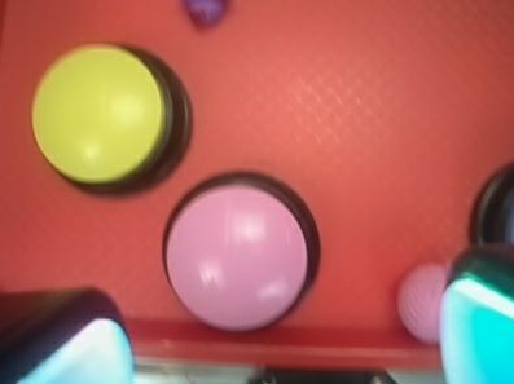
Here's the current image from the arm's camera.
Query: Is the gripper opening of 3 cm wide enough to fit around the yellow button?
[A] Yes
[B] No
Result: [B] No
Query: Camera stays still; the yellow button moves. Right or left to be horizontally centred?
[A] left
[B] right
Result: [B] right
